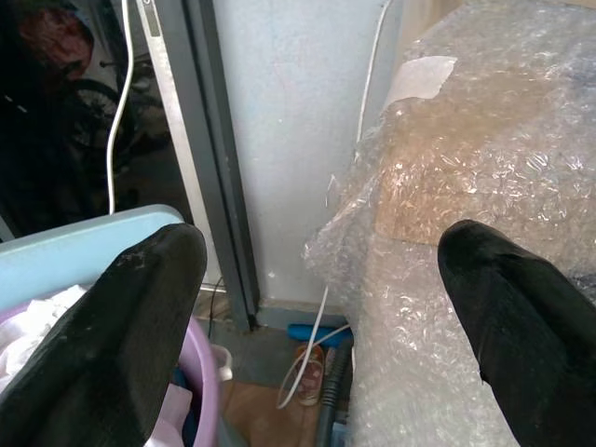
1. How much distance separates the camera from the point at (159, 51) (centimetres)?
72.7 centimetres
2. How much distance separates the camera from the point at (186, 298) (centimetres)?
8.9 centimetres
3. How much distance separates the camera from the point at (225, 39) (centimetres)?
71.6 centimetres
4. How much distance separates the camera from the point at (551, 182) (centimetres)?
16.0 centimetres
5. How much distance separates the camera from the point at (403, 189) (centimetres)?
18.2 centimetres
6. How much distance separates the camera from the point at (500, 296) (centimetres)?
7.2 centimetres
